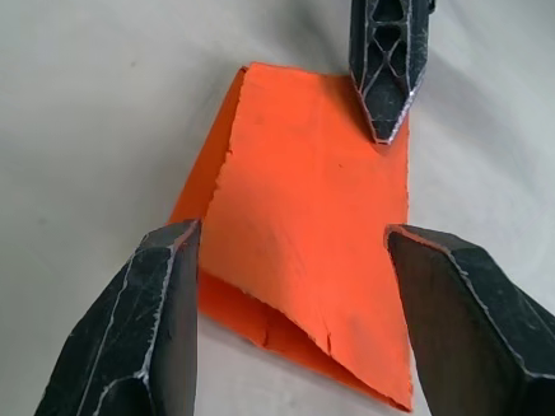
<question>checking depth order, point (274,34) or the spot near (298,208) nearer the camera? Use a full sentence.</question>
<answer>From the camera's viewpoint, the closer of point (274,34) and the spot near (298,208) is the spot near (298,208).</answer>
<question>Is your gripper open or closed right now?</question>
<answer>It's open.</answer>
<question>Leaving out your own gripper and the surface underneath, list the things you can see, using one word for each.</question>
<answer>Sheet</answer>
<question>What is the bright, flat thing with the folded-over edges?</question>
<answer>It's a folded orange sheet that looks like cloth or paper.</answer>
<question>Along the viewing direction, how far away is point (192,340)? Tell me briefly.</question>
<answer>Measured from the camera, point (192,340) is 8.1 centimetres away.</answer>
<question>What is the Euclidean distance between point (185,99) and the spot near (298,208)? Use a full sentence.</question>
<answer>The straight-line distance between point (185,99) and the spot near (298,208) is 4.5 centimetres.</answer>
